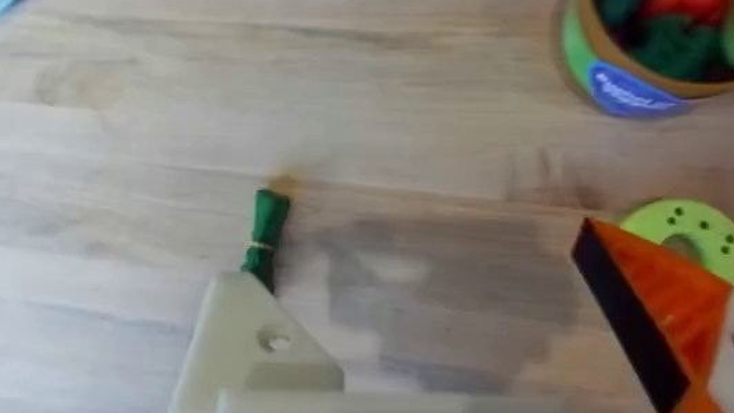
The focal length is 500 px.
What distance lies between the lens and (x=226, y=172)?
0.435 metres

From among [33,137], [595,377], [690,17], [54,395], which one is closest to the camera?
[690,17]

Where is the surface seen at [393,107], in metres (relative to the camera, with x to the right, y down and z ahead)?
(0.022, -0.084, 0.430)

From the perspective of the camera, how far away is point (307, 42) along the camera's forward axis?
1.459ft

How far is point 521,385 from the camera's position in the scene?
394 millimetres

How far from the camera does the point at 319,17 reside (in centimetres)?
44.7

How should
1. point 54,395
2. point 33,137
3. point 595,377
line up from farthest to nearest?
1. point 33,137
2. point 54,395
3. point 595,377

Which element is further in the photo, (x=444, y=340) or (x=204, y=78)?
(x=204, y=78)

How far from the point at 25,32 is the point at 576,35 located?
0.487 metres

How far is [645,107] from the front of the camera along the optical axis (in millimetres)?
370

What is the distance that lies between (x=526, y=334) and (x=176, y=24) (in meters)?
0.405

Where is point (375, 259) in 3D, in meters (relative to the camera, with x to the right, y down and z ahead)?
(0.007, 0.044, 0.415)

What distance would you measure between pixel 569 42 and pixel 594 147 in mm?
87

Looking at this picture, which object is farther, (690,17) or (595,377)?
(595,377)

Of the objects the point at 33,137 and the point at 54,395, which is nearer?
the point at 54,395

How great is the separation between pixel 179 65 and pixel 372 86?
177 mm

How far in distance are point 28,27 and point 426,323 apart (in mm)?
463

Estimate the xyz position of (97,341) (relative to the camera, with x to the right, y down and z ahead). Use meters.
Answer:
(-0.235, 0.118, 0.427)

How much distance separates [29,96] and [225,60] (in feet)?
0.634

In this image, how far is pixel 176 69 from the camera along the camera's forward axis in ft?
1.483

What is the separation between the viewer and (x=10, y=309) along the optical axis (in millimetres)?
437

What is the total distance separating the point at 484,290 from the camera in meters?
0.405

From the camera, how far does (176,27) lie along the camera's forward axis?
458mm
